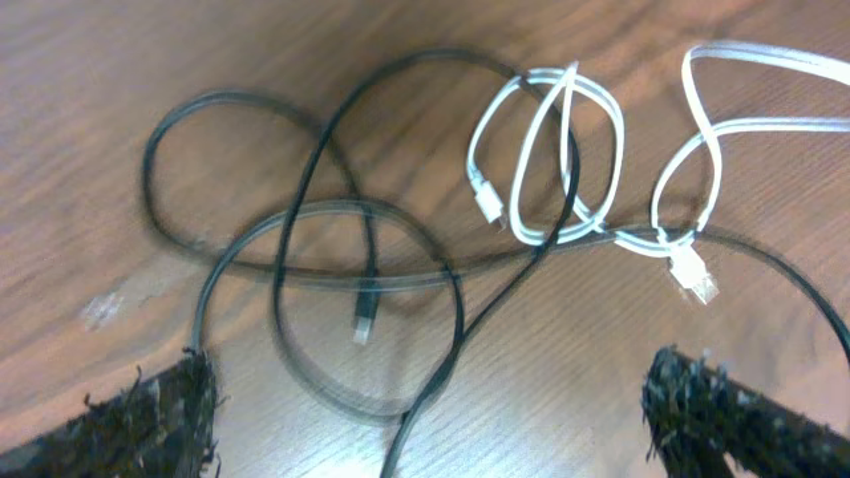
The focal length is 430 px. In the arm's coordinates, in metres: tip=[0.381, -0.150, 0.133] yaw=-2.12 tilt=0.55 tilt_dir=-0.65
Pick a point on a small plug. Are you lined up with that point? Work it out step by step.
Small plug: pixel (367, 296)
Where the gripper would land: (405, 333)
Error right in the picture ≈ -0.021 m
Error up in the picture ≈ 0.019 m
Picture right, in the arm's axes = (cos(yaw), sin(yaw)) = (cos(-2.12), sin(-2.12)) = (-0.522, -0.853)
Picture up, in the arm's axes = (-sin(yaw), cos(yaw)) = (0.853, -0.522)
Move = error right × picture right + error up × picture up = -0.021 × (-0.522, -0.853) + 0.019 × (0.853, -0.522) = (0.027, 0.008) m
Goal = tip + move = (0.381, -0.150) + (0.027, 0.008) = (0.408, -0.142) m
Length of the move = √(0.027² + 0.008²) = 0.028 m
Lined up (within 0.02 m)? 0.028 ≥ 0.02, so no
